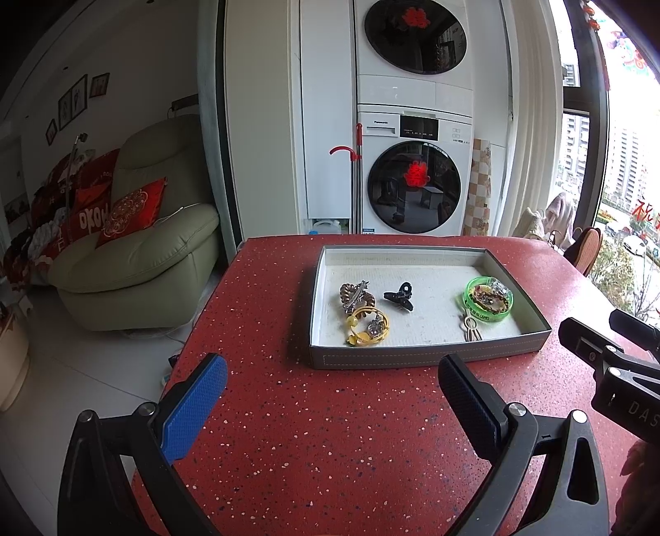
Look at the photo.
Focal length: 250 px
Q: Depth estimate for the spot at <277, 472>, please. [cm] Return JSON.
A: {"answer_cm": 16.0}
Q: Please tell me the depth of the spot at <368, 458> as seen from the camera. [cm] Return JSON.
A: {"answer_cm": 17.0}
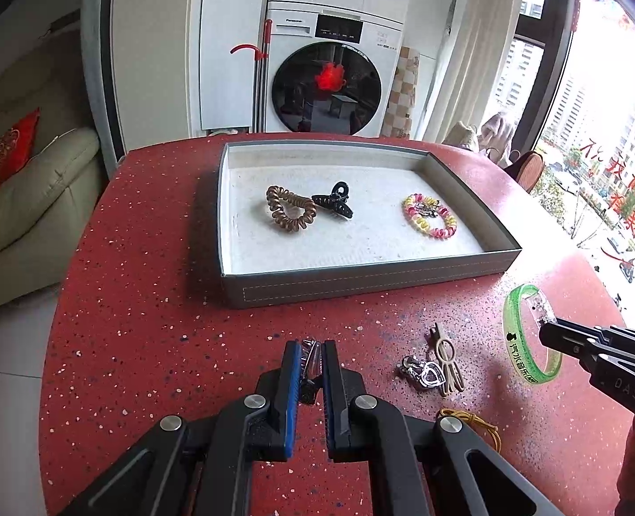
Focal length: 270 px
Q: Depth estimate for the spot at <130, 201>, please. [cm] Return JSON.
A: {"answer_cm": 26.2}
Q: Please tell me the depth of the spot at <79, 270> as seen from the camera. [cm] Return JSON.
A: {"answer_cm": 18.4}
